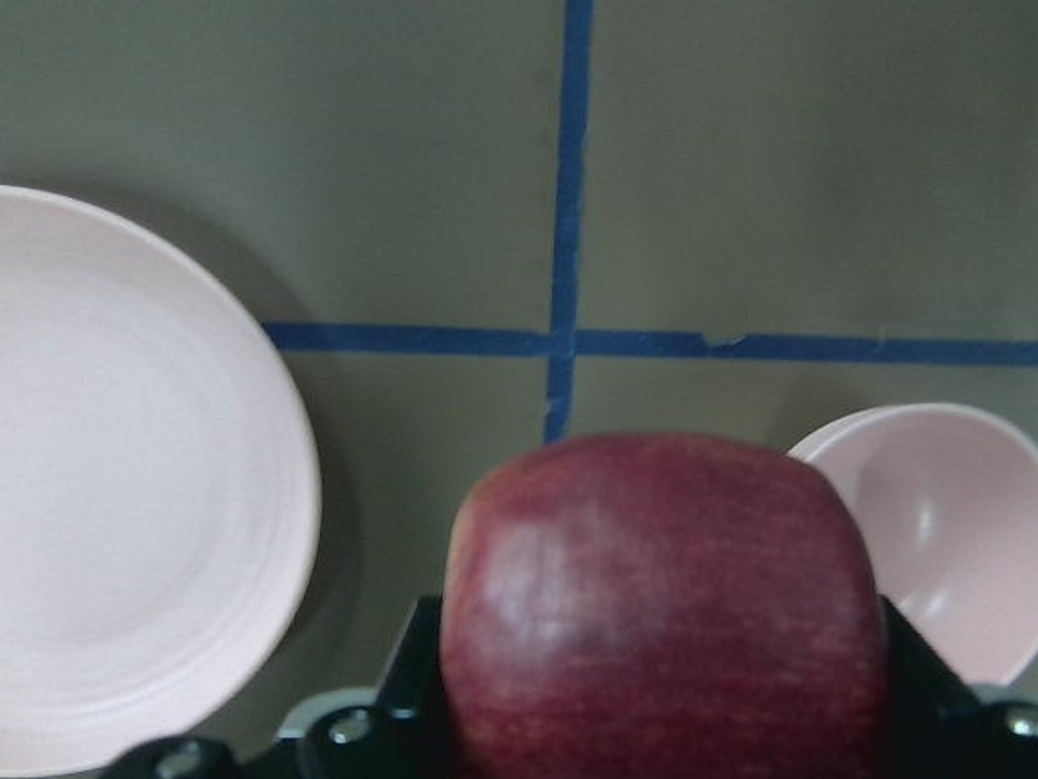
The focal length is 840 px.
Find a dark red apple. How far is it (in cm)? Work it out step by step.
Location: (666, 646)
Edge pixels: (441, 648), (885, 648)
Span in the image = 885 - 441 = 444 px
Actual span ≈ 6.7 cm
Depth = focal length × actual span / span in the image = 840 × 6.7 / 444 = 12.7 cm
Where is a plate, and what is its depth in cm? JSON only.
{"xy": [162, 472], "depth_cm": 29.9}
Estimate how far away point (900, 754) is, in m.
0.126
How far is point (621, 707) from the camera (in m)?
0.115
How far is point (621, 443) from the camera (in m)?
0.149
